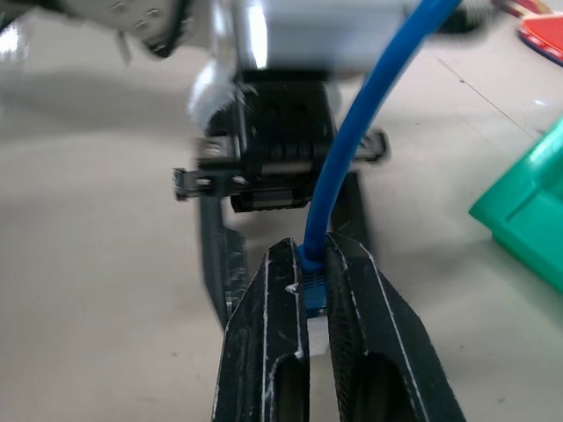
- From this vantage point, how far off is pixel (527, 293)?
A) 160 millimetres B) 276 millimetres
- A
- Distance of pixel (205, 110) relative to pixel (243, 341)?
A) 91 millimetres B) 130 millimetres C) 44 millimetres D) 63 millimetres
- A
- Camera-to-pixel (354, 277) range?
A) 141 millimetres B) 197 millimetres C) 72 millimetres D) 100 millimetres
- C
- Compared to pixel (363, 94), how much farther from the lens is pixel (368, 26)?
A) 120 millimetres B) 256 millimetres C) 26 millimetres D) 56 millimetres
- C
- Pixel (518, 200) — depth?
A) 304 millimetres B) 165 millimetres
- B
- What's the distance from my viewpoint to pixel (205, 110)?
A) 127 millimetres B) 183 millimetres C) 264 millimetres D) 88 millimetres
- A
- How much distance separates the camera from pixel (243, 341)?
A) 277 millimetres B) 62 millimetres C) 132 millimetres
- B
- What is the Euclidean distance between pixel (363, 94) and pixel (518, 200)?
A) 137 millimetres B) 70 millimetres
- A
